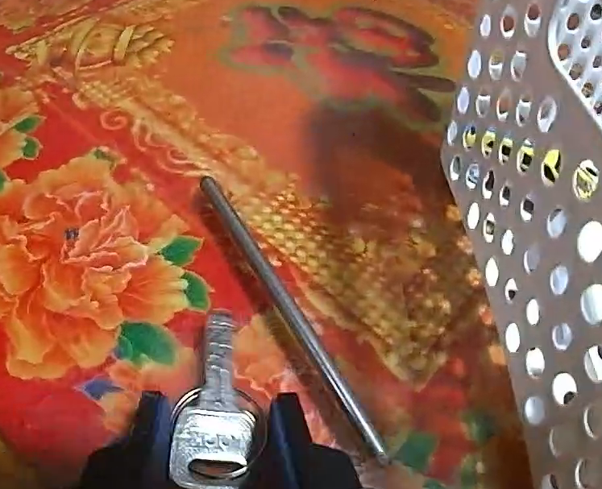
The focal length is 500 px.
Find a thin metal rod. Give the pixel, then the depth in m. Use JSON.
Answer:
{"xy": [289, 321], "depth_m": 0.153}

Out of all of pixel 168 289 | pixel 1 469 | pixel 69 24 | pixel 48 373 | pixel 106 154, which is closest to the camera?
pixel 1 469

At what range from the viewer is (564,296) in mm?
109

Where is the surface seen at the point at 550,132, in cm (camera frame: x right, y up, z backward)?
(6.5, 2.9, -11.3)

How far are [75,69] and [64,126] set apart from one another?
0.158ft

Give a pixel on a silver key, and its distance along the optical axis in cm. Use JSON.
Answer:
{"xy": [214, 425], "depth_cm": 12.3}

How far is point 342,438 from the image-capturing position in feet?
0.448

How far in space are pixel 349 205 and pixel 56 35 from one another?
0.198 metres

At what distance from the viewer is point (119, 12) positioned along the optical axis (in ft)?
0.874

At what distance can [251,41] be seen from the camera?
256 mm

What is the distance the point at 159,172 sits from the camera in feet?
0.615

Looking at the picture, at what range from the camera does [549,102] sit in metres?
0.113

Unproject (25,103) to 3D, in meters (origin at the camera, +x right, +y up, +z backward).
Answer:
(-0.129, 0.071, -0.205)

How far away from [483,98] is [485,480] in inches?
4.76

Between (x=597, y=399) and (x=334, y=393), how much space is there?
76 mm

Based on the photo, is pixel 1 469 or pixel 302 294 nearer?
pixel 1 469

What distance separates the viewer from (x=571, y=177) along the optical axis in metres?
0.106

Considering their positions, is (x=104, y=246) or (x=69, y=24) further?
(x=69, y=24)

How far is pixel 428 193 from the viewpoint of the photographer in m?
0.202
